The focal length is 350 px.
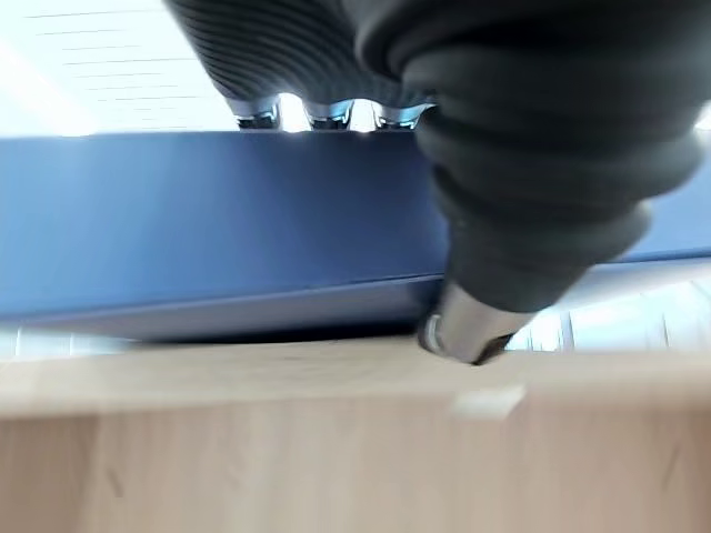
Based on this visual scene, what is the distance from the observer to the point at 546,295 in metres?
0.079

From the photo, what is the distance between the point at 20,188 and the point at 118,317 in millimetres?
39

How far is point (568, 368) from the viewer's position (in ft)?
0.478

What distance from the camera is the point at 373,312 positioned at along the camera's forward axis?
11.3 cm

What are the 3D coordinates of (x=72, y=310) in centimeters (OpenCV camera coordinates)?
(-7.0, 0.6, 8.4)

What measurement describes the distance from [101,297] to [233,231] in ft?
0.118

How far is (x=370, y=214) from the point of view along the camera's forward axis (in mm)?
91

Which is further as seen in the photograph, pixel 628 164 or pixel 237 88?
pixel 237 88

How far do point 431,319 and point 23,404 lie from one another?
0.156 m

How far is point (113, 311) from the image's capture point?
8.9 cm

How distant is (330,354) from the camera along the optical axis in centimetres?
12.9

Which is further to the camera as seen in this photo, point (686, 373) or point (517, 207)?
point (686, 373)

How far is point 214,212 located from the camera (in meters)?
0.087

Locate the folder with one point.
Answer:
[222,222]

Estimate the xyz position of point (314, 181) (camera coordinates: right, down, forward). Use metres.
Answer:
(-0.013, -0.027, 0.092)

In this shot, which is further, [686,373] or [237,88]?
[686,373]

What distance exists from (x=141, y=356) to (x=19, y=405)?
0.058m

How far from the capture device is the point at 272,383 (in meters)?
0.126
